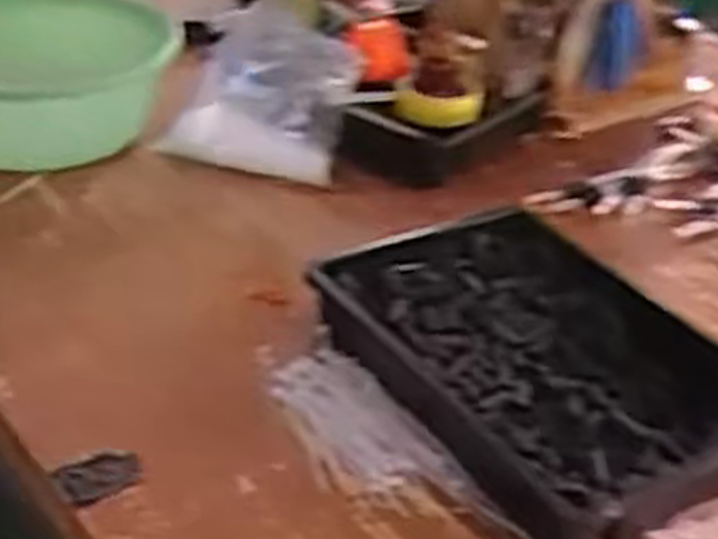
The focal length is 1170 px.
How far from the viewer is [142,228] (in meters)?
1.158

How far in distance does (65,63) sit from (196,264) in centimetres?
33.7

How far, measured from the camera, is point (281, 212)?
1.271 metres

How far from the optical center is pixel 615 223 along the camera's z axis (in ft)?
4.127

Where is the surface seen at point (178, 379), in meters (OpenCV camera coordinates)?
(-0.157, 0.095, 1.015)

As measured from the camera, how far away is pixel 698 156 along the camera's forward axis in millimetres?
1343

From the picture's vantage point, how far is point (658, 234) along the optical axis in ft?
4.107

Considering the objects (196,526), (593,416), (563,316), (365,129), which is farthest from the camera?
(365,129)

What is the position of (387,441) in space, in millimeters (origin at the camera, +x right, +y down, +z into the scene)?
(23, 138, 936)

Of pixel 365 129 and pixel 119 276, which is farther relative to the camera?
pixel 365 129

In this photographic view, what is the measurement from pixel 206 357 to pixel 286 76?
467 millimetres

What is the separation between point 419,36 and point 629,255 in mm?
430

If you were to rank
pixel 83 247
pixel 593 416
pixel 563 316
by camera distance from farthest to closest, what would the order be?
pixel 83 247 > pixel 563 316 > pixel 593 416

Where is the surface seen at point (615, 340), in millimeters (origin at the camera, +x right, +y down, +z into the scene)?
(220, 61, 1001)

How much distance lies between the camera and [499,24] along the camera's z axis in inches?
59.57

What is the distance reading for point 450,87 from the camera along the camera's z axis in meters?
1.480

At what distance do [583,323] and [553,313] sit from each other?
29 mm

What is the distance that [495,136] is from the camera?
4.427 ft

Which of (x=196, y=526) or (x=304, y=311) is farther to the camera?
(x=304, y=311)

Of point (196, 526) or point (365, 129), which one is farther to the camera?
point (365, 129)

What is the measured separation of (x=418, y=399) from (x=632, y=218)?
1.416 ft

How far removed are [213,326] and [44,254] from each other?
20.4 cm

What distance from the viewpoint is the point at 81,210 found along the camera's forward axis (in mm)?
1222
